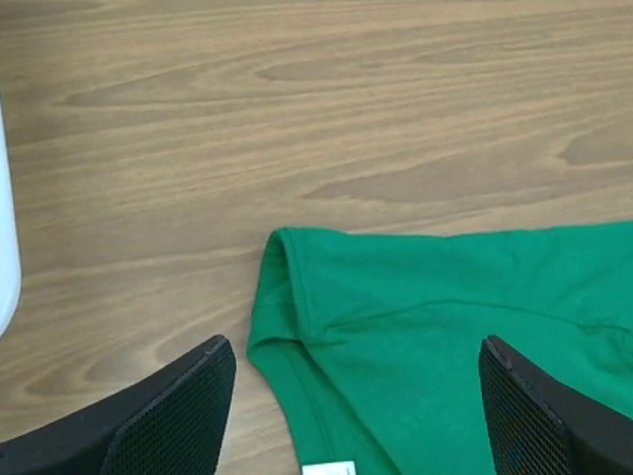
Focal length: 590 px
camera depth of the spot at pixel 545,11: 468 millimeters
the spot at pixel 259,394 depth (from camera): 319 millimeters
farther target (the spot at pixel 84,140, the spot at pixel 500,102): the spot at pixel 500,102
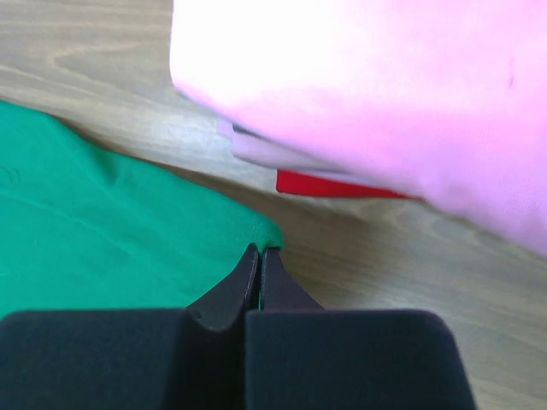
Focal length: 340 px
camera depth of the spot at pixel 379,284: 225 millimeters
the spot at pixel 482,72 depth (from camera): 109 millimeters
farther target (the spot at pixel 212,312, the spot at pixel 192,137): the spot at pixel 192,137
